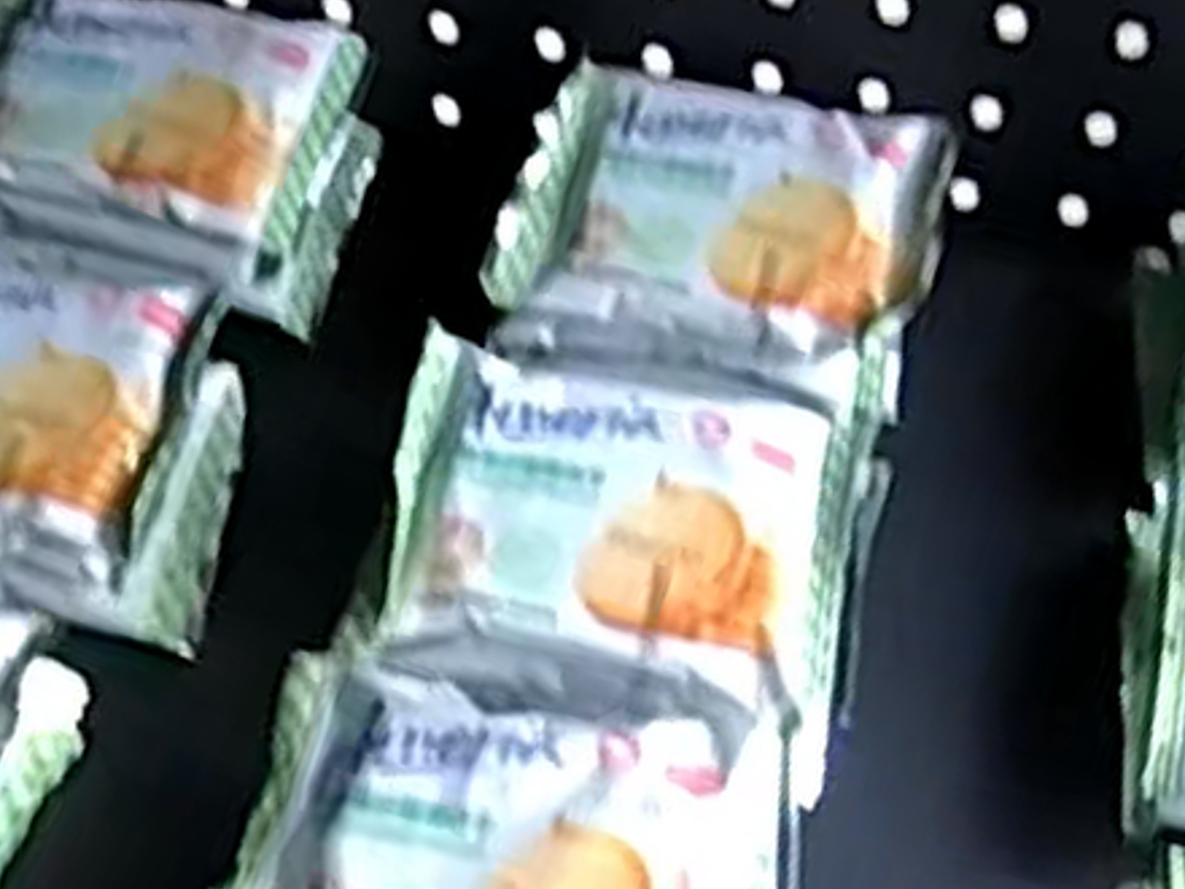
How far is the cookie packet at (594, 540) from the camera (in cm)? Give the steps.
Endpoints: (392, 527), (847, 610)
Real span ≈ 8.6 cm
Span in pixels = sqrt((847 - 392)^2 + (610 - 527)^2) = 463 px
Focal length ≈ 1880 px
Depth = focal length * real span / span in pixels = 1880 * 8.6 / 463 = 34.9 cm
